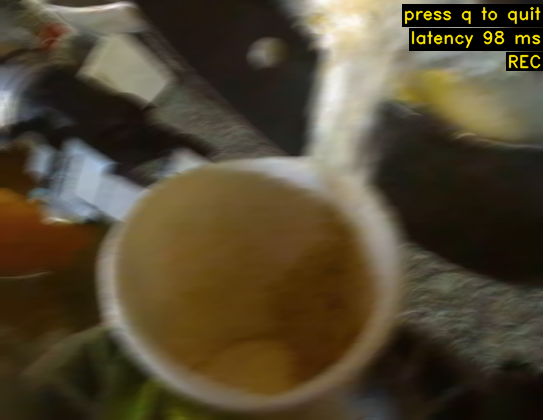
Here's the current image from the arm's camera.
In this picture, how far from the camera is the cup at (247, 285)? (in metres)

0.137 meters

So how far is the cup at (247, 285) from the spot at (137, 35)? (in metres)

0.757 meters

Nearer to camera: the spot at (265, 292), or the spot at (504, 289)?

the spot at (265, 292)

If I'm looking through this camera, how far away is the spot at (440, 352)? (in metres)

0.083 meters

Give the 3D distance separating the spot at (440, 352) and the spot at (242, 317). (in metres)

0.081 meters

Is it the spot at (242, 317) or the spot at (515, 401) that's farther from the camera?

the spot at (242, 317)

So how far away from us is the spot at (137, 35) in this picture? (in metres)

0.715 meters

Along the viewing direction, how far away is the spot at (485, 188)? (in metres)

0.126 meters

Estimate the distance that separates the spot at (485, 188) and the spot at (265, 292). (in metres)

0.093 meters

